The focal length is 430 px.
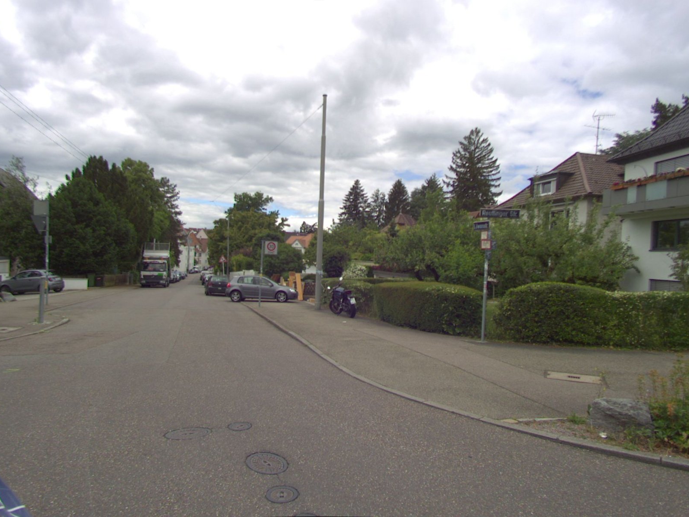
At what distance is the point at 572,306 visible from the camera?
9.03 m

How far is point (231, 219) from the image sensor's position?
67.7m

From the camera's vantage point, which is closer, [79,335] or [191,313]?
[79,335]

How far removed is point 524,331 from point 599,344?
1.42 metres

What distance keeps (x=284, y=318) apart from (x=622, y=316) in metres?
9.14

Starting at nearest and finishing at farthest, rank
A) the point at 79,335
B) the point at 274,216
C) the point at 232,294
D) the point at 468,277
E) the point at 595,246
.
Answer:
the point at 79,335 → the point at 595,246 → the point at 468,277 → the point at 232,294 → the point at 274,216

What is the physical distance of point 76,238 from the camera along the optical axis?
104 feet

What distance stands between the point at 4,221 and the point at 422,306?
107 ft

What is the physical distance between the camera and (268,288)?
23.8 m

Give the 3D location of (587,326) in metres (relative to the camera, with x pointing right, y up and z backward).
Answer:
(4.87, -1.33, -8.93)

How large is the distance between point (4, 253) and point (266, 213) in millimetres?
47905

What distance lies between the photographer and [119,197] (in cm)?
4125

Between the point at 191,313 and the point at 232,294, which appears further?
the point at 232,294

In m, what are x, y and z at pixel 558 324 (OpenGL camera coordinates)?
(4.39, -1.32, -9.12)

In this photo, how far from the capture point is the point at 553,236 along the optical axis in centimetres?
1176

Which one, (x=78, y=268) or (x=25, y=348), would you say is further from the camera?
(x=78, y=268)

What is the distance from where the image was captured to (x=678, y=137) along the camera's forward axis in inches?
780

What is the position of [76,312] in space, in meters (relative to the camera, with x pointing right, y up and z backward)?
(-9.41, -1.83, -14.58)

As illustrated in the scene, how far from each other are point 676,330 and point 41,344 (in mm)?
12211

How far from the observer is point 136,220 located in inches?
1557

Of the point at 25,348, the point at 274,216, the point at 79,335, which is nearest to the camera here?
the point at 25,348

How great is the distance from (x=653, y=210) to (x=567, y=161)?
51.2 feet

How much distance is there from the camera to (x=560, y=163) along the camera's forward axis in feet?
117
